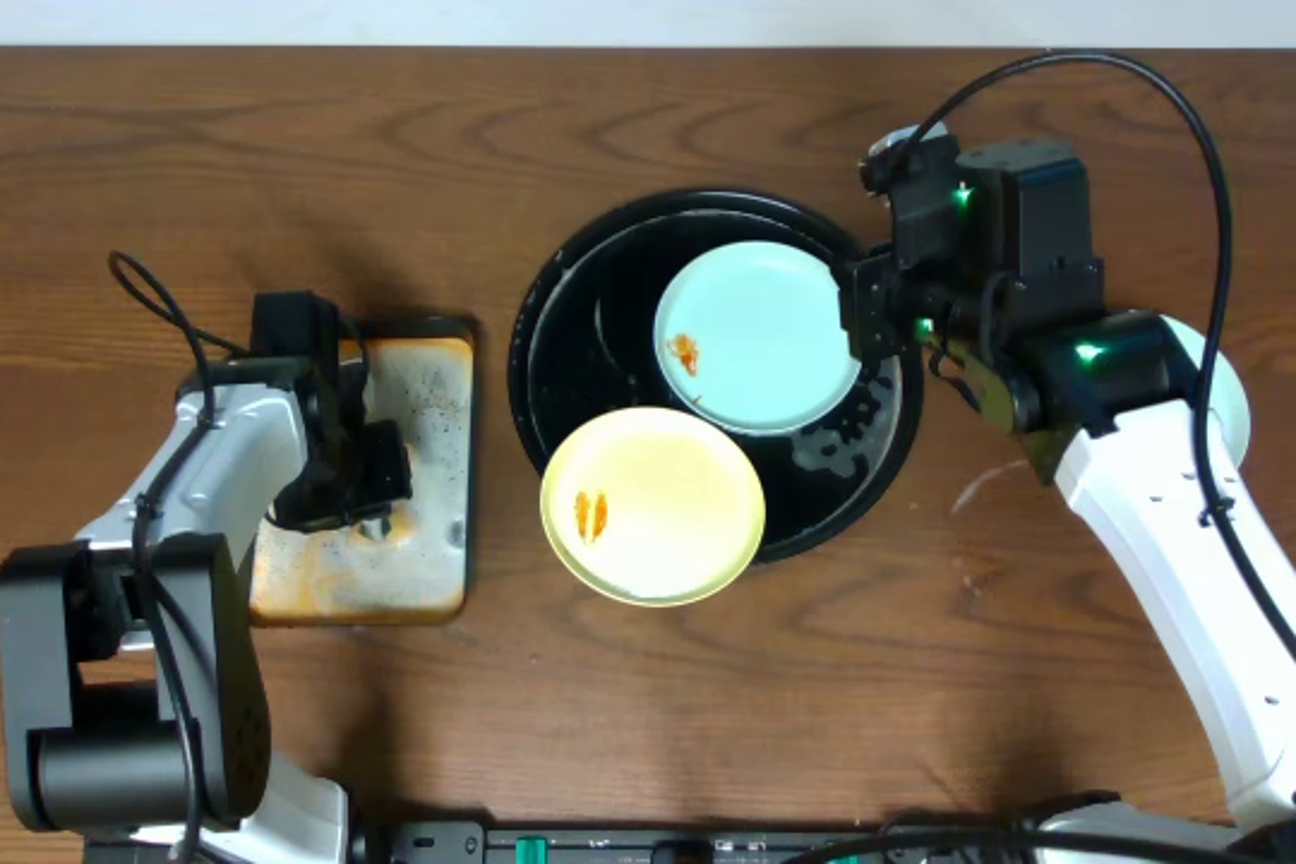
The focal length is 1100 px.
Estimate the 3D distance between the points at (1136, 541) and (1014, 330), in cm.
12.6
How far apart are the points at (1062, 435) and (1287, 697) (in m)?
0.143
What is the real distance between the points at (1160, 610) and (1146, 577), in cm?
1.5
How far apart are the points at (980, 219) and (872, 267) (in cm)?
10.0
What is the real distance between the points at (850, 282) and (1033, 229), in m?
0.138
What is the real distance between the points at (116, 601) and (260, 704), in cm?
8.0
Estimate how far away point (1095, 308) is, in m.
0.560
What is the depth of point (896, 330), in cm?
67.5
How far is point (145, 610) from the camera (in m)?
0.492
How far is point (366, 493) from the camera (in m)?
0.824
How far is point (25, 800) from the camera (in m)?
0.457
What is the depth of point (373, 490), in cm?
82.4
